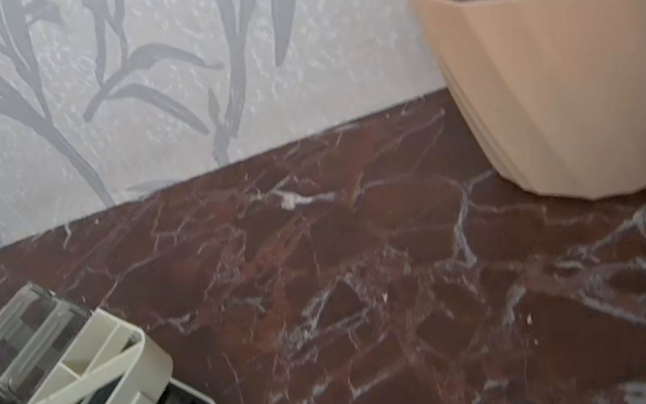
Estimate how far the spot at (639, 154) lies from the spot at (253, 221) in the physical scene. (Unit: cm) 34.9 centimeters
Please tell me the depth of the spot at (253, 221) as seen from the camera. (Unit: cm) 54.7 centimeters
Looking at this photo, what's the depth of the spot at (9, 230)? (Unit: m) 0.765 meters
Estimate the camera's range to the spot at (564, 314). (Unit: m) 0.358 meters
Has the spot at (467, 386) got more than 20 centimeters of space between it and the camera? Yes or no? yes
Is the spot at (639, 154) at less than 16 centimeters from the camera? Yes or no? no
